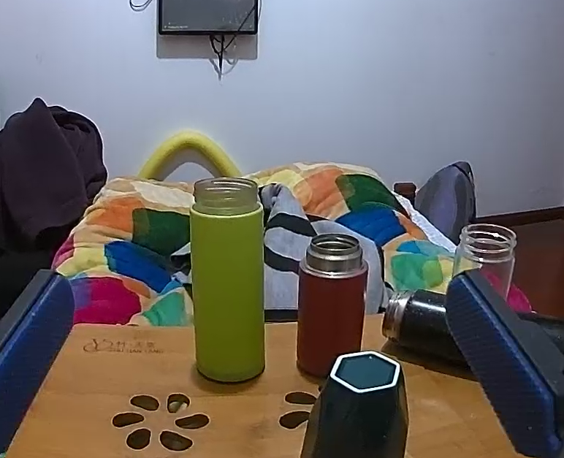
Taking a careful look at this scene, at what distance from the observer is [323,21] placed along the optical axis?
177.7 cm

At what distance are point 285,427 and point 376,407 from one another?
117mm

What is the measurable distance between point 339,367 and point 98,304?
19.45 inches

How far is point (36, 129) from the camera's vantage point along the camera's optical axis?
94.2 cm

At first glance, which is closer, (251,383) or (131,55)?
(251,383)

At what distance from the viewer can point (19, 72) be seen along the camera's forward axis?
1.629 metres

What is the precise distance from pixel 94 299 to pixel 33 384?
62.8 centimetres

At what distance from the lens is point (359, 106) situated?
1.950 meters

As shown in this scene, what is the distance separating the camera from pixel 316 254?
0.386 meters

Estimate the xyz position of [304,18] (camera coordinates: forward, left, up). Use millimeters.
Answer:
(1760, -102, 888)

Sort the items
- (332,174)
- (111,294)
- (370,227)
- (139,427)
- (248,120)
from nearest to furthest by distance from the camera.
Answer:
(139,427), (111,294), (370,227), (332,174), (248,120)

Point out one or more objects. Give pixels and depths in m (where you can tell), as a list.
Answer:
- colourful quilt [334,215]
- tall green bottle [229,285]: 0.375 m
- dark green hexagonal cup [356,427]: 0.259 m
- red flask [332,307]: 0.387 m
- clear glass jar [486,259]

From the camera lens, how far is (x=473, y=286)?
0.348ft

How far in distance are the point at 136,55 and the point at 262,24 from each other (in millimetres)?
553

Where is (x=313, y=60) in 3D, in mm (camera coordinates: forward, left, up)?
(1838, -139, 719)

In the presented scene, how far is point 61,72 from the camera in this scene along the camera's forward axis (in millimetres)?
1670

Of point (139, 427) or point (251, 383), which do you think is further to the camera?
point (251, 383)

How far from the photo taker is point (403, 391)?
27.8cm
